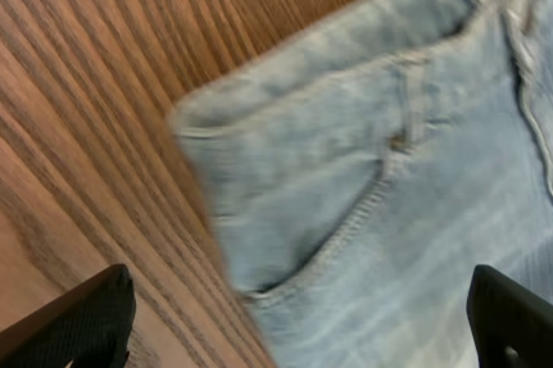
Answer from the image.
Is the gripper pointing at the shorts at (471, 128) tightly enough, meaning within 5 cm? Answer yes or no. Answer: no
How much farther forward along the approach axis is the shorts at (471, 128) than the fingertips (cm)? Answer: 15.6 cm
